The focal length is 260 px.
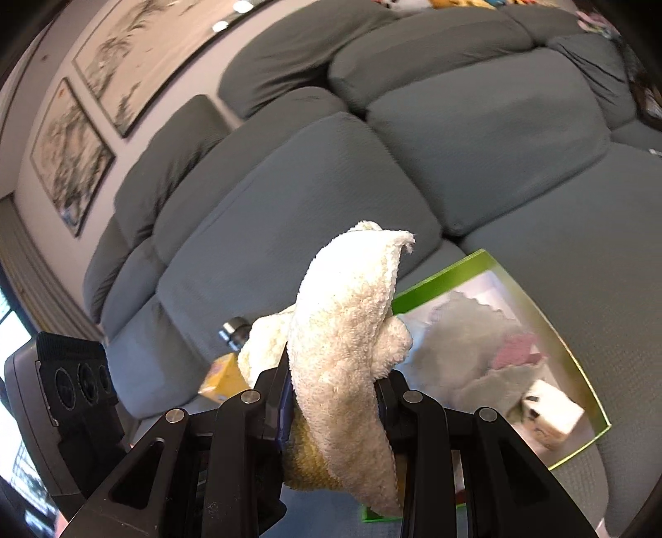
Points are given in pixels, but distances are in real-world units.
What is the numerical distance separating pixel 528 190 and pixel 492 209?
3.91 inches

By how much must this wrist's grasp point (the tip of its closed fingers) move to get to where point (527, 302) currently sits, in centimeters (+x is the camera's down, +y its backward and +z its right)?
(-1.6, -7.3, 20.0)

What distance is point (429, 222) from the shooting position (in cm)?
45.5

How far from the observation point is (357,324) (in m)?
0.082

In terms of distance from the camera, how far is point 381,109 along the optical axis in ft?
1.398

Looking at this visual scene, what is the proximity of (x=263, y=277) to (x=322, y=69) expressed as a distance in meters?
0.574

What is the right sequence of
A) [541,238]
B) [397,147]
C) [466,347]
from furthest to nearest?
[397,147] → [541,238] → [466,347]

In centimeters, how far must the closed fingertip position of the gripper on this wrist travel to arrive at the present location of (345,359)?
5.4

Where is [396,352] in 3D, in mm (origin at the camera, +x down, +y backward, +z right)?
(26, -90, 25)

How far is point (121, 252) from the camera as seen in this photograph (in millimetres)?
729

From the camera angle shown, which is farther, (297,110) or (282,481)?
(297,110)

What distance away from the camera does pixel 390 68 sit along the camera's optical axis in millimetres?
432

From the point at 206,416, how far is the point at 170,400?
0.809 meters

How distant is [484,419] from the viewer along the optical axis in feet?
0.203

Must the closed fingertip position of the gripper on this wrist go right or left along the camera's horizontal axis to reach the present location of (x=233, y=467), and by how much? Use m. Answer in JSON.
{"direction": "left", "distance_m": 0.025}

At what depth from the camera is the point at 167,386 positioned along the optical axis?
62.7cm

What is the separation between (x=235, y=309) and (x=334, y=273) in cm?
48.6

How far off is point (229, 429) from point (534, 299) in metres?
0.357

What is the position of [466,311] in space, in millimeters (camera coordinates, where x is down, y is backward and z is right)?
(24, -194, 116)

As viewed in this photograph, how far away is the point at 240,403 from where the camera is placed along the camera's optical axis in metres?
0.074

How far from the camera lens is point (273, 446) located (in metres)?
0.066

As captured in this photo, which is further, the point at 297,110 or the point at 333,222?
the point at 297,110

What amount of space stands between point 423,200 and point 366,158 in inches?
5.36

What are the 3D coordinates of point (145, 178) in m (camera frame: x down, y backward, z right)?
(-0.342, -0.631, -0.607)

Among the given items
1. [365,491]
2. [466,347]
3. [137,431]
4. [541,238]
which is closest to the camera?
[365,491]

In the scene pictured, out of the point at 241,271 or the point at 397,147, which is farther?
the point at 241,271

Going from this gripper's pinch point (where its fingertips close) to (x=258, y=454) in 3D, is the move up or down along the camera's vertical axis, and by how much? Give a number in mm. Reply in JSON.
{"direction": "down", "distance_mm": 20}
